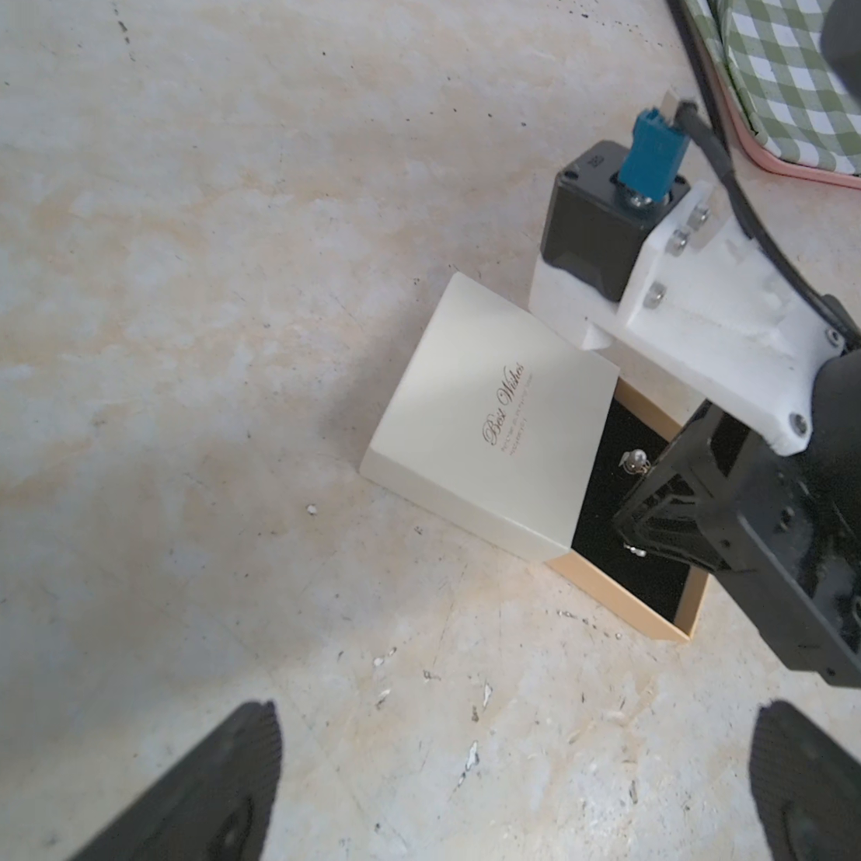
- what is distance of the flat square cream-white jewelry box at 487,428 to the camera
A rough figure will do.
- Approximately 22 centimetres
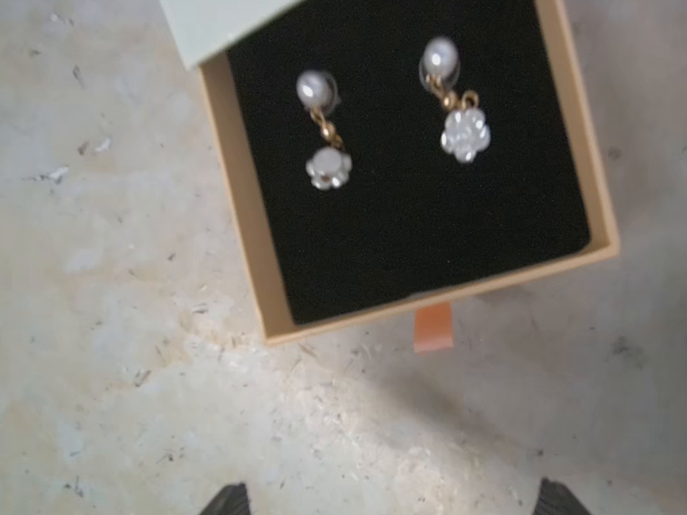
- what is distance of the tray at 572,117 to the camera
A rough figure will do.
- Approximately 10 centimetres
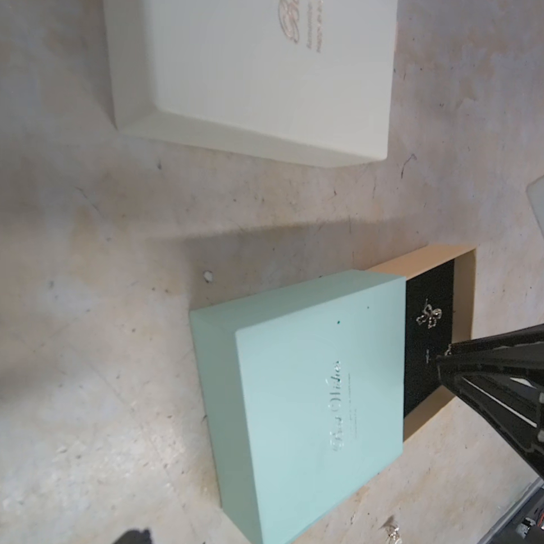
- what is distance of the mint-green drawer-style jewelry box at 306,392 to the camera
A rough figure will do.
- Approximately 15 centimetres
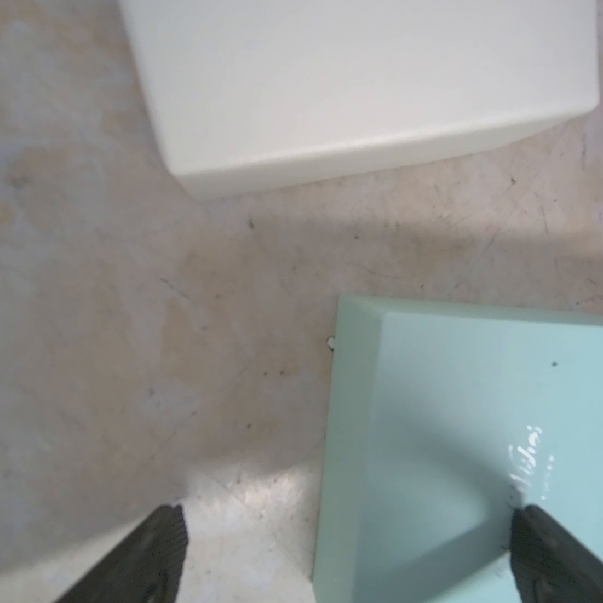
- what is distance of the drawer-style jewelry box at 510,411 to the camera
A rough figure will do.
- Approximately 8 centimetres
